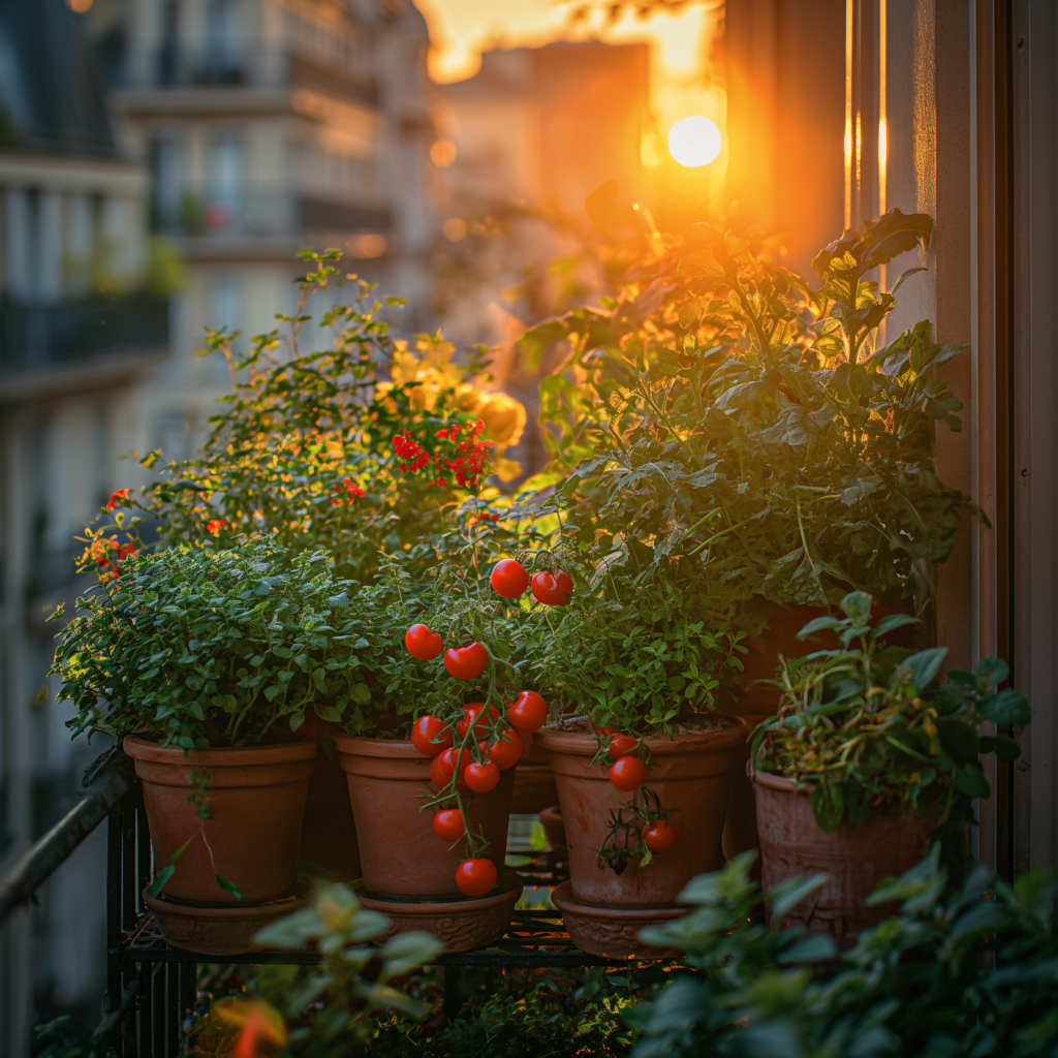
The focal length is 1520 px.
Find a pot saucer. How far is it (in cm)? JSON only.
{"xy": [221, 922], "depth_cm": 122.2}
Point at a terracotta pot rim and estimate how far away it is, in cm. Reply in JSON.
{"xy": [654, 745], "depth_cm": 120.1}
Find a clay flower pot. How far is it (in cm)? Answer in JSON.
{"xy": [767, 694], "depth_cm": 129.3}
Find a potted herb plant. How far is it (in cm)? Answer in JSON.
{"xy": [758, 437], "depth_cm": 124.6}
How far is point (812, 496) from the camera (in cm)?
124.8
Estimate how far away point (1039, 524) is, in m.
1.231
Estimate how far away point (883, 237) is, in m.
1.301
